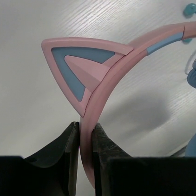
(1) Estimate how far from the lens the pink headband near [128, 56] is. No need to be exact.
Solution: Estimated at 0.11 m.
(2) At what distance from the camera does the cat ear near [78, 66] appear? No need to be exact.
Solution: Approximately 0.11 m.
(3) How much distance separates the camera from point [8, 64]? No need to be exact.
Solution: Point [8, 64] sits about 0.28 m away.
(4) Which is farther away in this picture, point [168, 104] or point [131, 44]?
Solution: I think point [168, 104].
